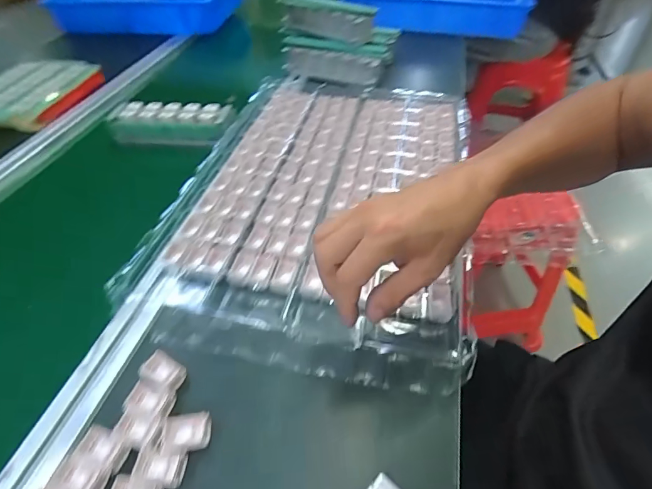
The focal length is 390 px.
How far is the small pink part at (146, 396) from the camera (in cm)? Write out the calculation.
Endpoints: (128, 395), (173, 407)
Real size ≈ 3.9 cm
Size in pixels = √((173 - 128)² + (407 - 395)²) = 47 px
Distance from the camera = focal length × real size / size in pixels = 390 × 3.9 / 47 = 32.4 cm
